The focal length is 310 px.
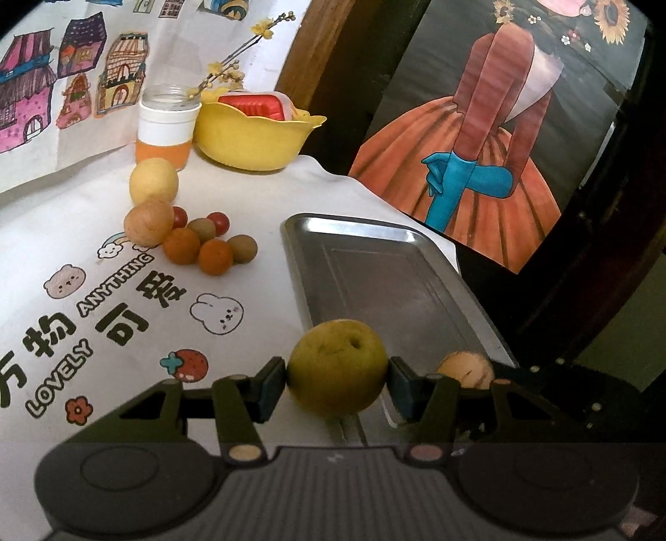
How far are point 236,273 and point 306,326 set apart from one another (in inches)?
3.07

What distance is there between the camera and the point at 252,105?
14.38 inches

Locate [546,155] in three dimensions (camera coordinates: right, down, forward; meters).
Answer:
(0.556, -0.354, 0.616)

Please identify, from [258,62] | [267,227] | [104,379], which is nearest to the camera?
[104,379]

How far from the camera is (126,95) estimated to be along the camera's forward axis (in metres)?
0.246

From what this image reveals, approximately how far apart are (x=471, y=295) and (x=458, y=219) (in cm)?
52.2

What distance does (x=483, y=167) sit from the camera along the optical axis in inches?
26.87

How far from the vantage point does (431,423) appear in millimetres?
70

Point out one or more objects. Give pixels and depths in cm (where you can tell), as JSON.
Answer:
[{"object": "dimpled green-yellow pear", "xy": [337, 368], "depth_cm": 13.0}, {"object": "glossy yellow bowl", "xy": [250, 133], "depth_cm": 35.1}, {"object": "loose fruits", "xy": [187, 237], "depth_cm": 23.0}, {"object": "steel tray", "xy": [375, 266], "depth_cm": 34.3}, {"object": "glass jar", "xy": [167, 125]}]

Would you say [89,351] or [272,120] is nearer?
[89,351]

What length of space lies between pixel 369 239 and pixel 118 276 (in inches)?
11.34

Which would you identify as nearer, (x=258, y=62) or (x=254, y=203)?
(x=254, y=203)

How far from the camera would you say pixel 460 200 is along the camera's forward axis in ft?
2.454

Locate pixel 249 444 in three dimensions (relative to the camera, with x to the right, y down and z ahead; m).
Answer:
(-0.019, 0.035, 0.061)

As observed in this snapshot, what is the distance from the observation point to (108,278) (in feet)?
0.628

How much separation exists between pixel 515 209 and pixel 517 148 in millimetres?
172

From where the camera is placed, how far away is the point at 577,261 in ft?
2.369

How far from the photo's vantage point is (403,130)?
67.6 cm
